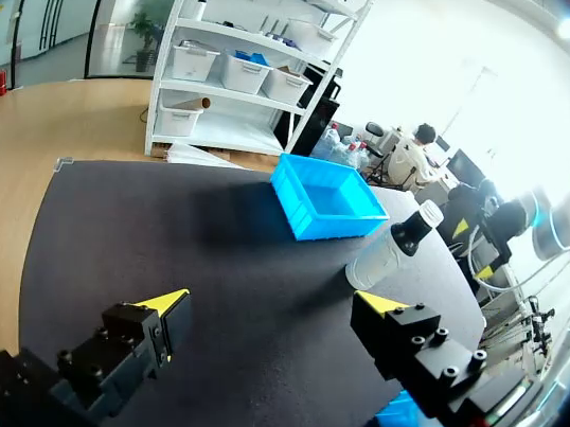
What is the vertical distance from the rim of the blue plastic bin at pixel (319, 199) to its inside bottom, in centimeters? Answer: roughly 6.6 centimetres
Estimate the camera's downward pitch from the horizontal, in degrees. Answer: roughly 40°
